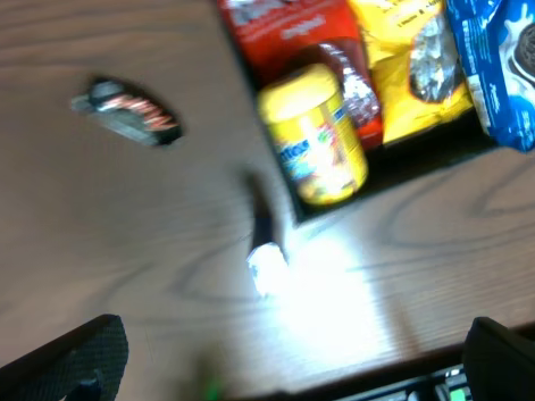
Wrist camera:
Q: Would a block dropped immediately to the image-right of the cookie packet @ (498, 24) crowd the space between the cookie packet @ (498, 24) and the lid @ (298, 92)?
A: no
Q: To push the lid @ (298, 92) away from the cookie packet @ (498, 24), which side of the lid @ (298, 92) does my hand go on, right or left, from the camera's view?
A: right
